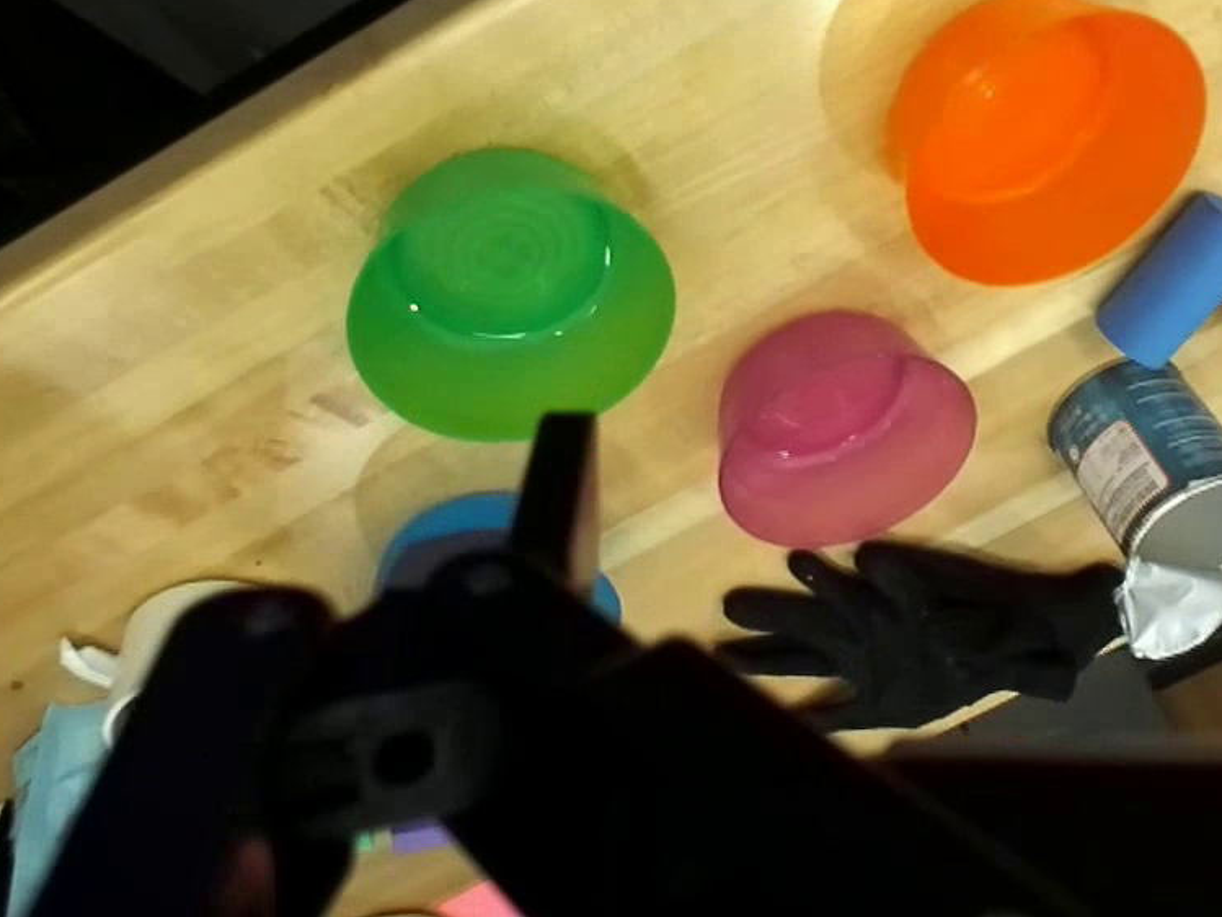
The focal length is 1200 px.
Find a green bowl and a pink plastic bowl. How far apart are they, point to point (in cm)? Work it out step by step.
Green bowl: pixel (508, 317), depth: about 48.2 cm
Pink plastic bowl: pixel (849, 410), depth: about 52.9 cm
Difference across the image: about 14.8 cm
Depth difference = 52.9 - 48.2 = 4.7 cm
Distance = sqrt(difference across the image^2 + depth difference^2) = sqrt(14.8^2 + 4.7^2) = 15.5 cm
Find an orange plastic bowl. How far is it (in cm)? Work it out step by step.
Position in the image: (1053, 97)
Edge pixels: (892, 102), (1178, 181)
Size in pixels = sqrt((1178 - 892)^2 + (181 - 102)^2) = 297 px
Real size: about 11.5 cm
Depth = focal length * real size / size in pixels = 1200 * 11.5 / 297 = 46.5 cm
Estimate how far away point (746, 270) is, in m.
0.50
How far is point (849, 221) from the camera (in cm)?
49.6
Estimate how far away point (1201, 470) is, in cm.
54.3
